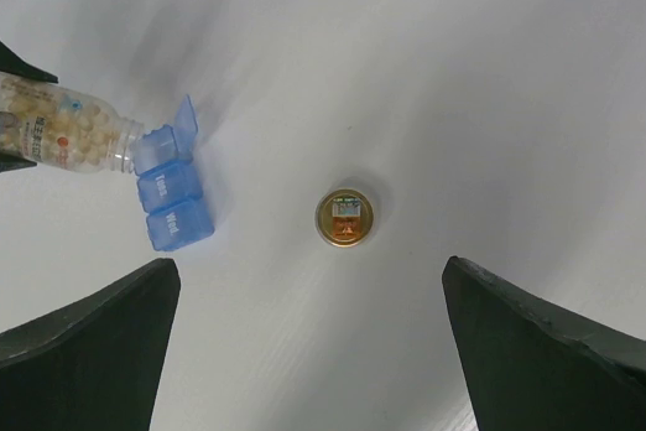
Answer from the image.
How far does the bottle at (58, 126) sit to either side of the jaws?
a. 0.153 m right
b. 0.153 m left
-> b
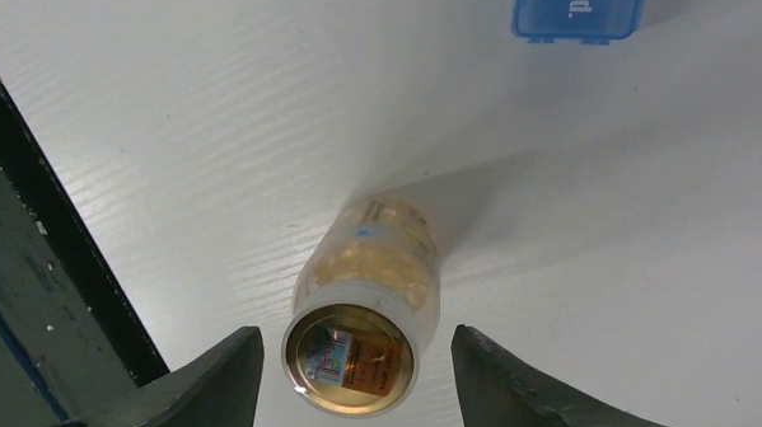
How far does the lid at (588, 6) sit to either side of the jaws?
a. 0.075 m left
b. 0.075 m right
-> b
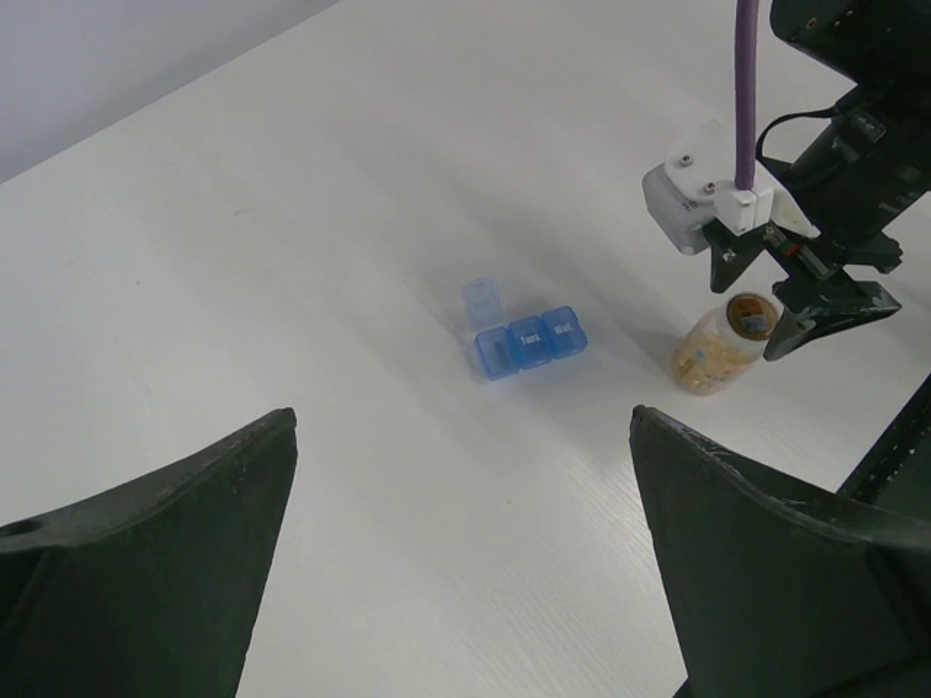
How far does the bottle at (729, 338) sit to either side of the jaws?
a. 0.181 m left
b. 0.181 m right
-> b
